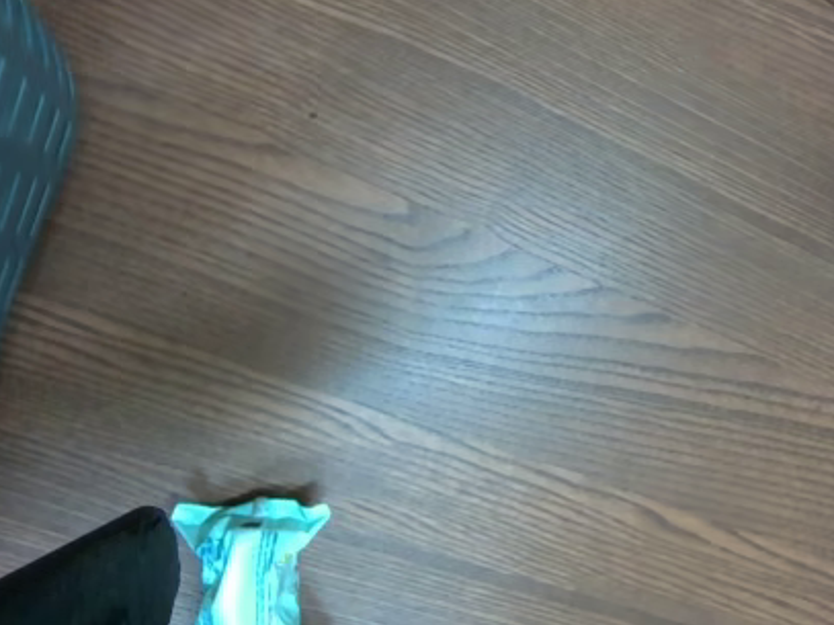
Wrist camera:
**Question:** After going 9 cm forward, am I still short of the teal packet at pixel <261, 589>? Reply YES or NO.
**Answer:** YES

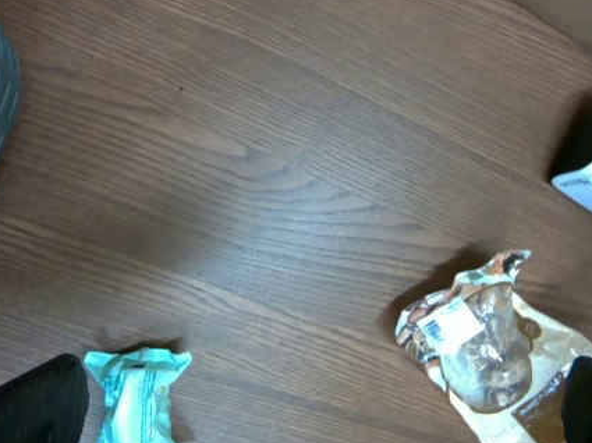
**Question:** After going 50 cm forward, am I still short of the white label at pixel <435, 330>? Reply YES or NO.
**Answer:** NO

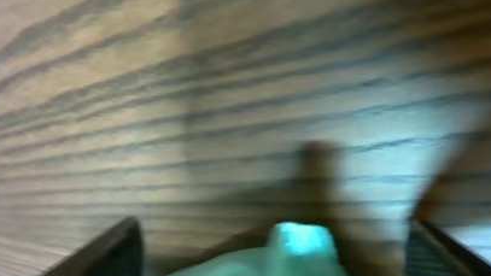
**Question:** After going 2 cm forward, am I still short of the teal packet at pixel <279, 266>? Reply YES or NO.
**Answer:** NO

